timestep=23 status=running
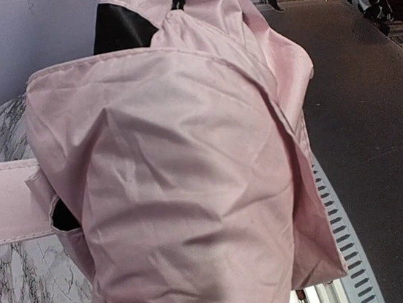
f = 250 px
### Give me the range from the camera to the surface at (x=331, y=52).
16.4 inches

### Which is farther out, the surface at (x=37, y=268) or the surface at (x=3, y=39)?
the surface at (x=3, y=39)

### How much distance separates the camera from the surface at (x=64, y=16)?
18.3 inches

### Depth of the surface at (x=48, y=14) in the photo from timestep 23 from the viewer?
17.7 inches

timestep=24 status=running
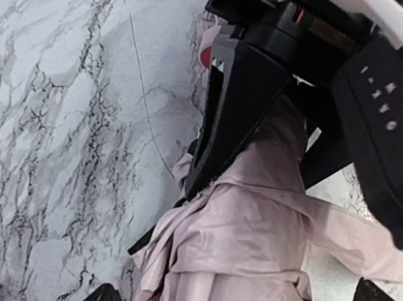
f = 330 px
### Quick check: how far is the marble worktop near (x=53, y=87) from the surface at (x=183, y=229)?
8.0 inches

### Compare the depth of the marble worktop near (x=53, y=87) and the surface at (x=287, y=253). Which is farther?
the marble worktop near (x=53, y=87)

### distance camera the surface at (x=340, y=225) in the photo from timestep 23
9.3 inches

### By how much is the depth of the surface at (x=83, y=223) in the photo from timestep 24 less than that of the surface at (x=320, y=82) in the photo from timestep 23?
6.9 inches

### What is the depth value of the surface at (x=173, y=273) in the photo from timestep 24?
4.2 inches

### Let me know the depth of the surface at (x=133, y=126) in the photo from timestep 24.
8.9 inches

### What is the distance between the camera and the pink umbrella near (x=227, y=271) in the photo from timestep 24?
3.7 inches

